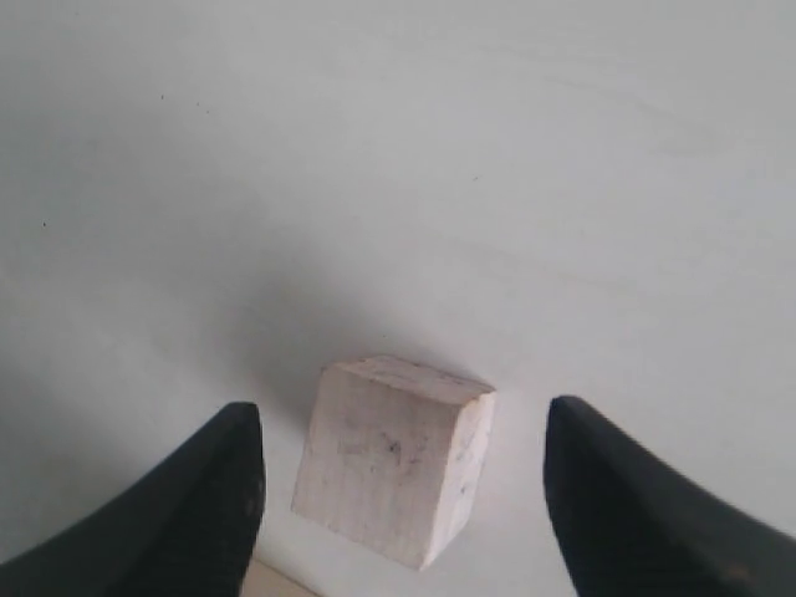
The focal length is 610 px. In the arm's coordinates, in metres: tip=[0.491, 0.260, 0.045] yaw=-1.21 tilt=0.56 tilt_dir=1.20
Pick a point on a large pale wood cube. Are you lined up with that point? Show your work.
Large pale wood cube: pixel (399, 428)
Going straight down, the gripper lands at: (455, 415)
Error right in the picture ~ -0.013 m
Error up in the picture ~ -0.005 m
Picture right, in the arm's axes = (cos(yaw), sin(yaw)) = (cos(-1.21), sin(-1.21)) = (0.353, -0.936)
Picture up, in the arm's axes = (-sin(yaw), cos(yaw)) = (0.936, 0.353)
Move = error right * picture right + error up * picture up = -0.013 * (0.353, -0.936) + (-0.005) * (0.936, 0.353) = (-0.009, 0.010) m
New position = tip + move = (0.491, 0.260) + (-0.009, 0.010) = (0.482, 0.270) m
Length of the move = sqrt((-0.009)**2 + 0.010**2) = 0.013 m
Lined up (within 0.02 m)? 0.013 < 0.02, so yes
